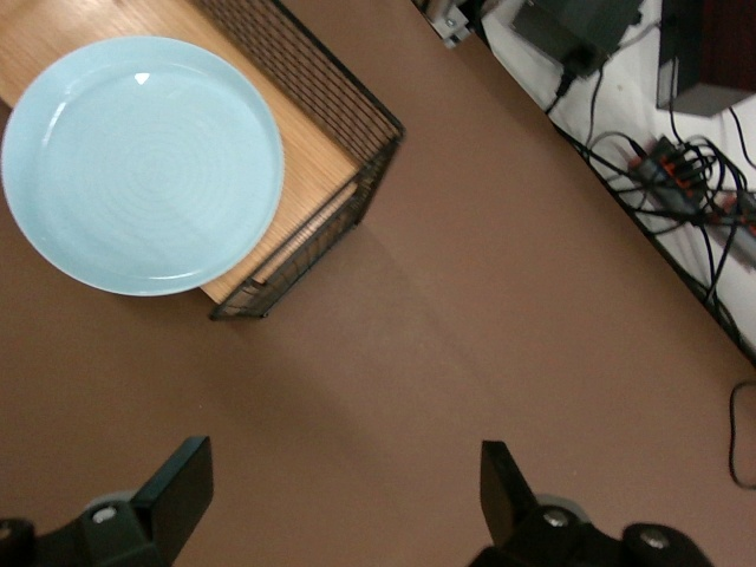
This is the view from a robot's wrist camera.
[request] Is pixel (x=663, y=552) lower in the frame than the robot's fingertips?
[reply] yes
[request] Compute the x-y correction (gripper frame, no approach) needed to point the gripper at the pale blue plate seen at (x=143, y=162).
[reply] left: 16.2 cm and up: 12.9 cm
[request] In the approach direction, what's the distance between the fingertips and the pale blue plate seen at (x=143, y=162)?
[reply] approximately 18.7 cm
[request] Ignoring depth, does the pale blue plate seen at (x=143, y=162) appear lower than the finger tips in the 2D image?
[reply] no
